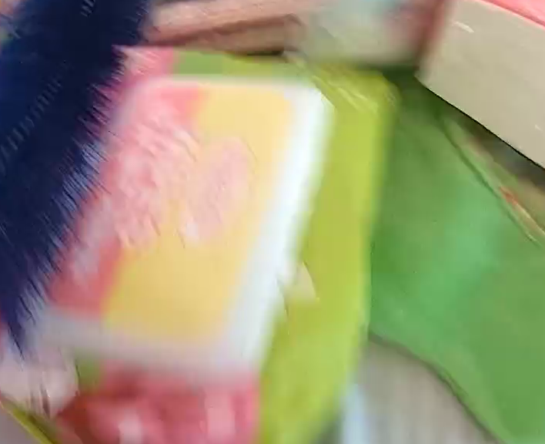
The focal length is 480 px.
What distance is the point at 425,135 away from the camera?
0.553 ft

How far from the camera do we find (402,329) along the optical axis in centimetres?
13.9

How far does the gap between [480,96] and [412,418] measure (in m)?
0.117

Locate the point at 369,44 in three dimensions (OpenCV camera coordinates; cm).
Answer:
(3.5, -6.3, 15.5)

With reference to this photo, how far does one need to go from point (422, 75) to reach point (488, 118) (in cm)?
2.9

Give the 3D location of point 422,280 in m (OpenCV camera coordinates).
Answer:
(0.047, 0.016, 0.143)

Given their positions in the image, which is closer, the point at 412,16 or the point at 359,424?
the point at 359,424

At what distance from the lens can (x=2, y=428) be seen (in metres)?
0.125

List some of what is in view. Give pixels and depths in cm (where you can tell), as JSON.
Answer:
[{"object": "green cloth", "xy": [529, 295], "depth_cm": 13.9}, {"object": "blue bristle brush", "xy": [37, 124]}]

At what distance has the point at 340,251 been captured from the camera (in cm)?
10.6

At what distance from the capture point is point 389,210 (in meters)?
0.153

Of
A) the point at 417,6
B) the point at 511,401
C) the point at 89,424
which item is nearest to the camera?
the point at 89,424

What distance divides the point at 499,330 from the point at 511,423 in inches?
1.12

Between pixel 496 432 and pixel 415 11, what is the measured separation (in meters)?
0.137

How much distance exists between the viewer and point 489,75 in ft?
0.515

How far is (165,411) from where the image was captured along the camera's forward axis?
0.269 feet

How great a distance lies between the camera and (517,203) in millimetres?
156

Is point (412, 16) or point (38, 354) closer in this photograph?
point (38, 354)
